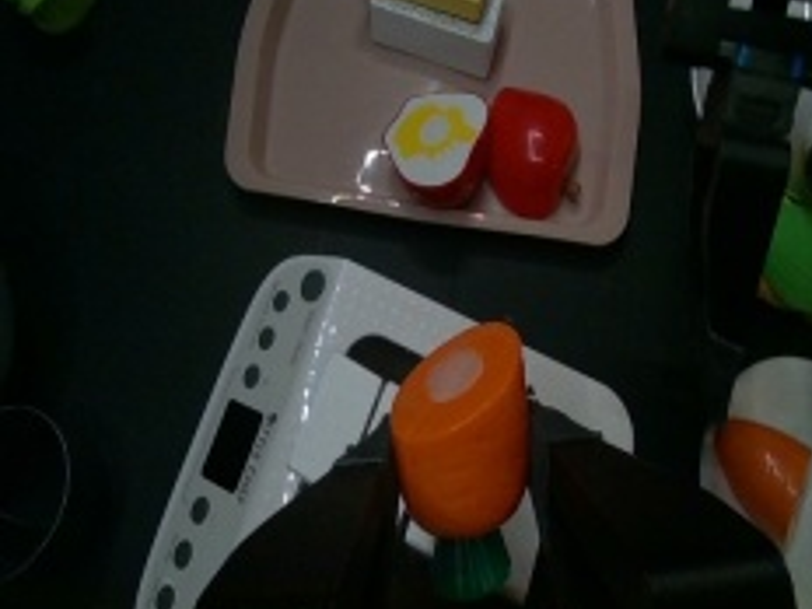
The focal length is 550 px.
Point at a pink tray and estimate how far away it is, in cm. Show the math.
Position in the image: (313, 106)
Endpoints: (238, 49), (637, 102)
Apparent size = sqrt((637 - 238)^2 + (102 - 49)^2) = 403 px
Physical size ≈ 22.9 cm
Distance = focal length * physical size / apparent size = 550 * 22.9 / 403 = 31.3 cm
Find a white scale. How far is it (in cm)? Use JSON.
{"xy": [288, 400], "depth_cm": 22.9}
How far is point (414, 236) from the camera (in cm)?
29.1
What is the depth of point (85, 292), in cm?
28.1
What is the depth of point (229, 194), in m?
0.298
